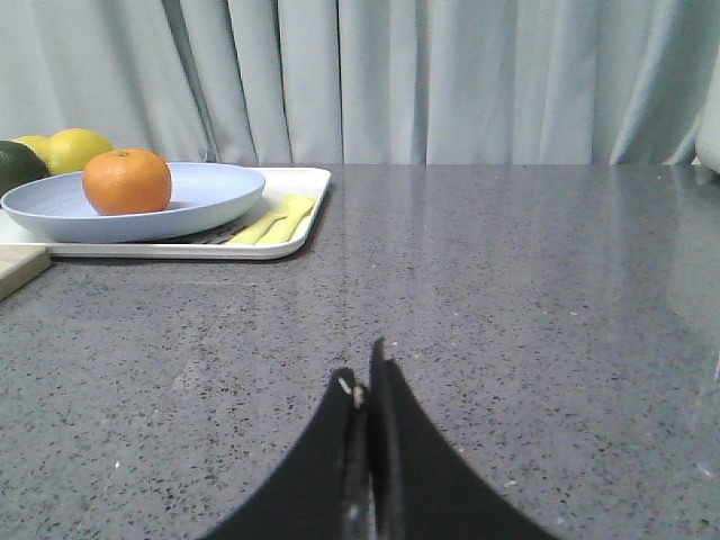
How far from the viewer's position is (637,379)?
0.941ft

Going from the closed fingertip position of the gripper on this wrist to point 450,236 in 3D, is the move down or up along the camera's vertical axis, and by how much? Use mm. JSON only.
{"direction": "up", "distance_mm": 49}

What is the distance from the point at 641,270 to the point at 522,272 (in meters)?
0.088

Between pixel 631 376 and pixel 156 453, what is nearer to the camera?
pixel 156 453

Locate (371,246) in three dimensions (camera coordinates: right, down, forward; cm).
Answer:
(1.3, -0.8, 46.5)

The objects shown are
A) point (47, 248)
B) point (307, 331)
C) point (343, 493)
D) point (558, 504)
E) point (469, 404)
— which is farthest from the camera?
point (47, 248)

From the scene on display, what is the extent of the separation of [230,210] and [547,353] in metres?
0.280

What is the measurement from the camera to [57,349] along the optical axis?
1.062 ft

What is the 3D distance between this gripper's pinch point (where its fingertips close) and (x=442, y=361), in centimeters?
19.4

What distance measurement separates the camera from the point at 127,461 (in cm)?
23.8

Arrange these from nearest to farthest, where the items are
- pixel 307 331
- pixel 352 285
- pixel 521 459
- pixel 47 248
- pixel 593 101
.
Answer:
pixel 521 459 < pixel 307 331 < pixel 352 285 < pixel 47 248 < pixel 593 101

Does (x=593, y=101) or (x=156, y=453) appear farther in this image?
(x=593, y=101)

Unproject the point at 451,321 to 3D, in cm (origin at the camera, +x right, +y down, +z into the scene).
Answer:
(5.9, 4.0, 34.5)

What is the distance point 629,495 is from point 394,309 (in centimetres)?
17.5

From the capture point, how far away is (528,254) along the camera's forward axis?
444 mm

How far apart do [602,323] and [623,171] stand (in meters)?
0.409

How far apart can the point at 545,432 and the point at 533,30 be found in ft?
1.840

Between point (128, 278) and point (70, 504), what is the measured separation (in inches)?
8.75

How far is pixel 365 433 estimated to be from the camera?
9.1 cm

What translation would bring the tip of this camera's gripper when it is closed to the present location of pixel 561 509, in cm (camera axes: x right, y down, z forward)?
(7.5, 6.3, 9.5)

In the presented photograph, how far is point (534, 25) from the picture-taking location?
667mm

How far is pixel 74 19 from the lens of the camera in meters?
0.715

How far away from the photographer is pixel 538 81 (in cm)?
68.8

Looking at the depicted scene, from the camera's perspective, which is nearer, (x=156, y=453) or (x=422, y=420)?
(x=422, y=420)

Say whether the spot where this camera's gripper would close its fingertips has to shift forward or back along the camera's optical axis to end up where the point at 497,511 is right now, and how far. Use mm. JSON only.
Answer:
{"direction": "back", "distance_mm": 51}

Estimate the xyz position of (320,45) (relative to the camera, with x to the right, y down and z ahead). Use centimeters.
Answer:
(-4.6, -26.8, 70.5)

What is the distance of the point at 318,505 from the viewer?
67 mm
